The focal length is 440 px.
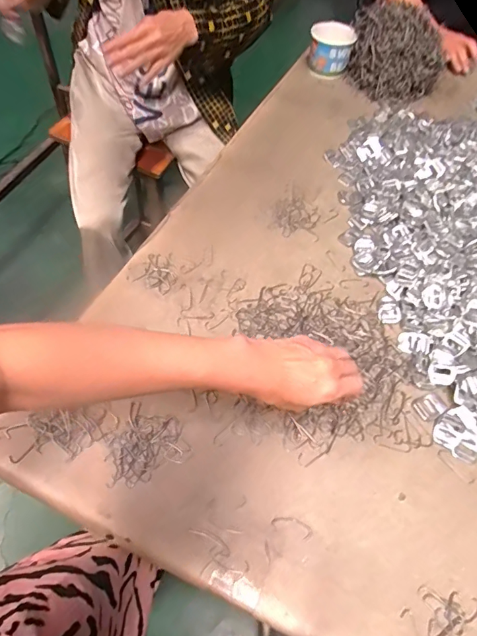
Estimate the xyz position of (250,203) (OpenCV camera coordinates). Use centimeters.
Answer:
(2.0, -18.5, 70.7)

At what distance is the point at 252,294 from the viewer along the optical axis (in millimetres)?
603

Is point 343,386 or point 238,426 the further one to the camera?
point 238,426

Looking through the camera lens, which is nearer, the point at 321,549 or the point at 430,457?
the point at 321,549

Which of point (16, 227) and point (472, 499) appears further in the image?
point (16, 227)

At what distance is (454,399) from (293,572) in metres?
0.274

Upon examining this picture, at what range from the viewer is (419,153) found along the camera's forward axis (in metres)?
0.771

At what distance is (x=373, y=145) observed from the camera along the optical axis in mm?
802

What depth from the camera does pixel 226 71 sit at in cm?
98.7

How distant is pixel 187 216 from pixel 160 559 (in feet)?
1.543

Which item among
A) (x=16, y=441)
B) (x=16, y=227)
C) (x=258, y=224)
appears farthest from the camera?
(x=16, y=227)

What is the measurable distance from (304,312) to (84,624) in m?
0.433

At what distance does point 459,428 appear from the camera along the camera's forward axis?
505 mm

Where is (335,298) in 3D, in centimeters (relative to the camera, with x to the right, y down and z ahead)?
(13.6, -2.7, 60.9)

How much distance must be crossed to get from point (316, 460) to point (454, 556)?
15.8 cm

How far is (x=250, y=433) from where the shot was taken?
19.42 inches

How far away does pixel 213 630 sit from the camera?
101.4 centimetres

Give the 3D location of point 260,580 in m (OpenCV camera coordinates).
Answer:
(0.021, 0.244, 0.406)

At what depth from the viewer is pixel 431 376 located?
542 mm

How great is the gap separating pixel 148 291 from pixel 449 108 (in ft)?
2.503

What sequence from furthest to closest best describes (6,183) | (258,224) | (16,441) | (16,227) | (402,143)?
(16,227)
(6,183)
(402,143)
(258,224)
(16,441)

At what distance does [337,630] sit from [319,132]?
778mm

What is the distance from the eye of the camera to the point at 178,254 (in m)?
0.633
